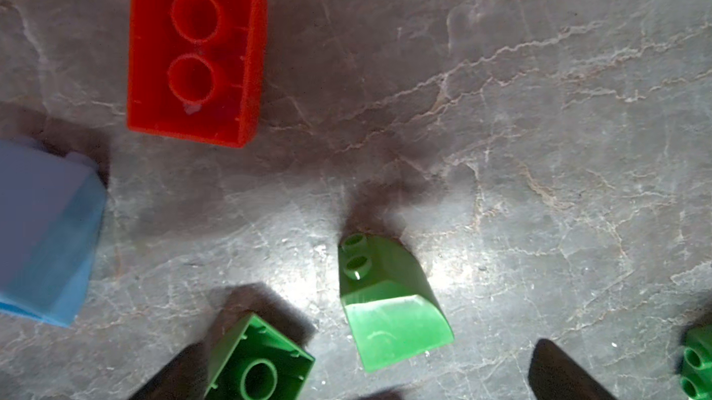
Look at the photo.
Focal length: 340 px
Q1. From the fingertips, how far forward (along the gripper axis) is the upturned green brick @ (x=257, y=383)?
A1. 2 cm or so.

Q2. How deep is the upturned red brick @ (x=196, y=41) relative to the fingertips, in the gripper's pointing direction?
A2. 4 cm or so.

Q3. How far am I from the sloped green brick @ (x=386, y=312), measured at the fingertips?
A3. That's about 2 cm.

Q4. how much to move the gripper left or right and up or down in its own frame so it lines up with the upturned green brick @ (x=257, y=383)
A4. It's 4 cm to the left and 4 cm down in the gripper's frame.

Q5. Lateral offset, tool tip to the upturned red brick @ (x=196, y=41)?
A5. Close to 5 cm to the left.

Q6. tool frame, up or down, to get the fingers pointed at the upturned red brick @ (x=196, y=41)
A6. For pointing at the upturned red brick @ (x=196, y=41), the required vertical shift in the tool frame is up.

